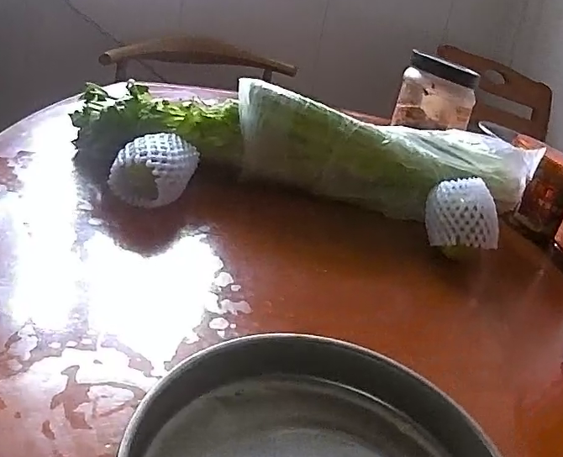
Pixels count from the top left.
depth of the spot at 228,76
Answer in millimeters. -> 1344
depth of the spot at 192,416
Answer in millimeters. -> 157
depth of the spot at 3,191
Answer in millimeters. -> 356
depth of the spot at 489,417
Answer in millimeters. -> 269
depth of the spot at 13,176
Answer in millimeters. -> 379
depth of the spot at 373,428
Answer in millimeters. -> 178
